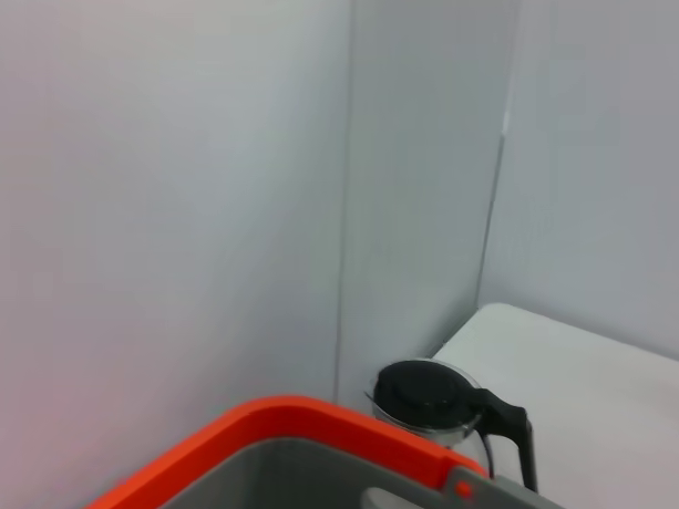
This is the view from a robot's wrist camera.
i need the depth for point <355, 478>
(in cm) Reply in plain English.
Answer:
It's 38.3 centimetres away.
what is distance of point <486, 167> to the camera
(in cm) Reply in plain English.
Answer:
I'd say 76.4 centimetres.
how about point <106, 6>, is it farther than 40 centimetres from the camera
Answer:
Nope
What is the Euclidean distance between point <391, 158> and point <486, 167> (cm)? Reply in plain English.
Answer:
Best guess: 24.3 centimetres.
